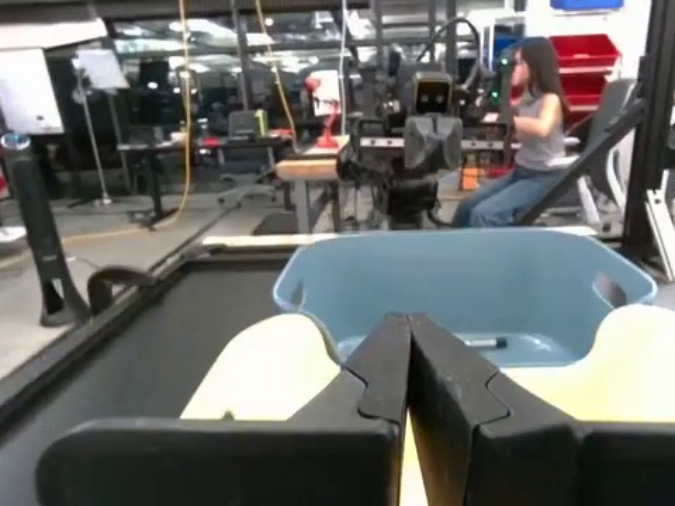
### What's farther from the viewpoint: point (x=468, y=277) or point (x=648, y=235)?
point (x=648, y=235)

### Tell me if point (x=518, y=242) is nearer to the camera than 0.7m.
yes

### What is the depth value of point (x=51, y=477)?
around 0.037m

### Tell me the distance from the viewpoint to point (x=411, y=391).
around 0.089m

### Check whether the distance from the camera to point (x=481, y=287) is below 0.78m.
yes

